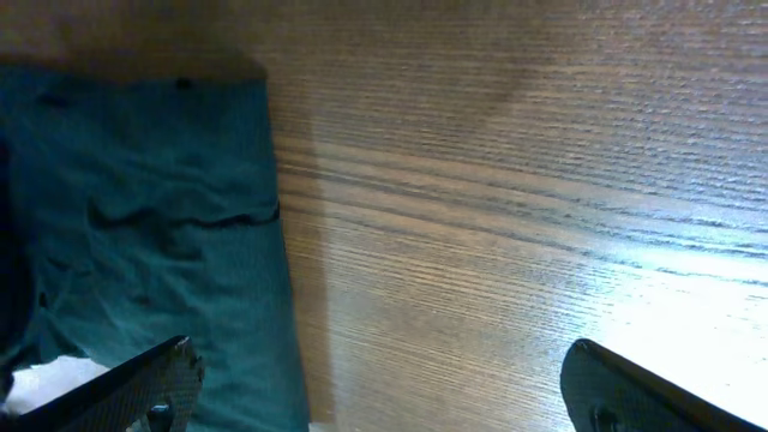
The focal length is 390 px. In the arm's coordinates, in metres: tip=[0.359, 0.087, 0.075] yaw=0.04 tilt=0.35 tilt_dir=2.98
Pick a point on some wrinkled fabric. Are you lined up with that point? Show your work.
Wrinkled fabric: at (142, 174)
Spot straight below the gripper: (447, 231)
Offset right in the image ~ -0.147 m
Offset up in the image ~ 0.018 m
Image right, in the arm's axes = (cos(yaw), sin(yaw)) = (cos(0.04), sin(0.04)) = (0.999, 0.040)
Image up, in the arm's axes = (-sin(yaw), cos(yaw)) = (-0.040, 0.999)
Move = offset right * image right + offset up * image up = -0.147 * (0.999, 0.040) + 0.018 * (-0.040, 0.999) = (-0.148, 0.012) m
Goal = tip + move = (0.359, 0.087) + (-0.148, 0.012) = (0.211, 0.099) m
Length of the move = sqrt((-0.148)**2 + 0.012**2) = 0.148 m
Lined up (within 0.02 m)? 0.148 >= 0.02, so no
